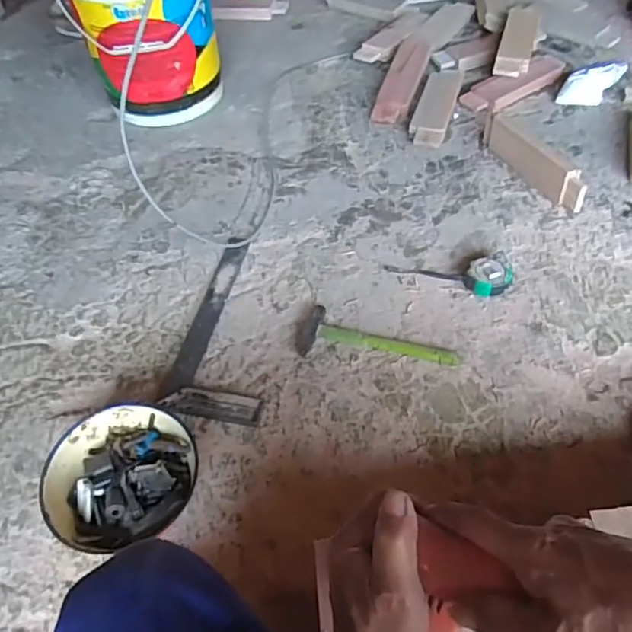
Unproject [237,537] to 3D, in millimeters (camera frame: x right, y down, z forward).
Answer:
(-100, 282, 740)

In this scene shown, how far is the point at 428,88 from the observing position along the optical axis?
4.237ft

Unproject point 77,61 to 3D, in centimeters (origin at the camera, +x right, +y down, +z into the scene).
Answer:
(-62.2, -66.3, 151.0)

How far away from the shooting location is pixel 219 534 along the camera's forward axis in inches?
29.16

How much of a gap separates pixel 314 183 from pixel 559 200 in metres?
0.452

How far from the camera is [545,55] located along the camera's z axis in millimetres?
1330

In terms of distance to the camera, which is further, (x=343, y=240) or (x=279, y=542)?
(x=343, y=240)

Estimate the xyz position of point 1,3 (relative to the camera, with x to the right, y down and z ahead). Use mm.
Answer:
(-916, -909, 1687)

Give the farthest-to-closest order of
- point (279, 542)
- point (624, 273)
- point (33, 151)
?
point (33, 151), point (624, 273), point (279, 542)

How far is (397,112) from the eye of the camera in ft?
4.140

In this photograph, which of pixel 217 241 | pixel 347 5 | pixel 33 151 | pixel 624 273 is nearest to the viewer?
pixel 624 273

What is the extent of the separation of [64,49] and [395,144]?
97.6cm

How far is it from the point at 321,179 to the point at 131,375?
534mm

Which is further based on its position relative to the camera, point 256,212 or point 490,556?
point 256,212

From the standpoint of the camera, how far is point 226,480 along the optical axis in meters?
0.779

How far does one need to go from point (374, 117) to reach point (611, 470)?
2.795 ft

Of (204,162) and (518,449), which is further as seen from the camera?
(204,162)

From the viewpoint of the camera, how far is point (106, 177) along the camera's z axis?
47.75 inches

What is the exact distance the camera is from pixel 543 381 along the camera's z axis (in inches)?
32.97

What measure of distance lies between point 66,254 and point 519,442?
2.767 feet

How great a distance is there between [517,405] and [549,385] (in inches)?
2.36

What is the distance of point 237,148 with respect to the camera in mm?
1243

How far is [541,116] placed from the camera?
121.1cm
